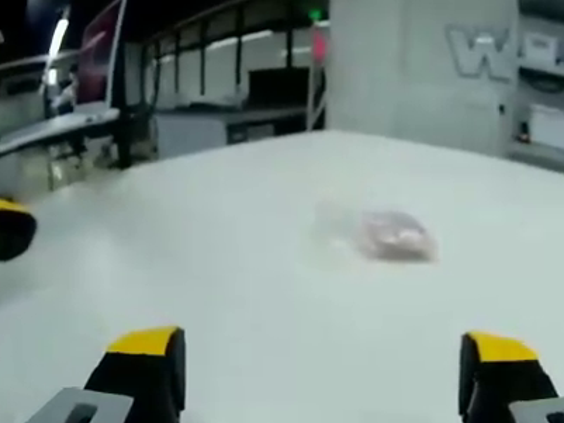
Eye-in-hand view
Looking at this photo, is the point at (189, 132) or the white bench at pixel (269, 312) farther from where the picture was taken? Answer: Out of the point at (189, 132) and the white bench at pixel (269, 312), the one further from the camera is the point at (189, 132).
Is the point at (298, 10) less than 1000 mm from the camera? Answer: No.
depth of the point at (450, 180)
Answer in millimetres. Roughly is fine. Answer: The camera depth at the point at (450, 180) is 437 mm.
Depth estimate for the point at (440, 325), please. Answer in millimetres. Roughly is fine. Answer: The estimated depth of the point at (440, 325) from the camera is 156 mm.
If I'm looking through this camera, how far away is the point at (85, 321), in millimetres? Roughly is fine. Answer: The point at (85, 321) is at a depth of 158 mm.
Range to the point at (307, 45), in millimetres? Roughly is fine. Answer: From the lens, the point at (307, 45) is about 2541 mm away.
